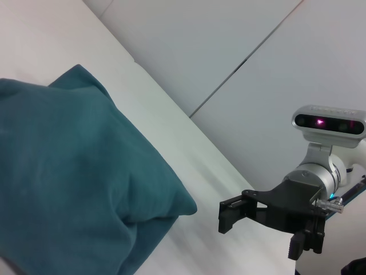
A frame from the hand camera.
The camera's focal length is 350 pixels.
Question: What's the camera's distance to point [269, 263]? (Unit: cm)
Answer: About 55.2 centimetres.

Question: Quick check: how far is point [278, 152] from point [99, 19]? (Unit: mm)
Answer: About 612 millimetres.

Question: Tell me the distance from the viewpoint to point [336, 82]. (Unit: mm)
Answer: About 822 millimetres.

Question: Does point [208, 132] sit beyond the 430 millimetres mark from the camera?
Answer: Yep.

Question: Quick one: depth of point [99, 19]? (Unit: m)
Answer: About 0.990 metres.

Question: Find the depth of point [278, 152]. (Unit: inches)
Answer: About 34.4 inches.

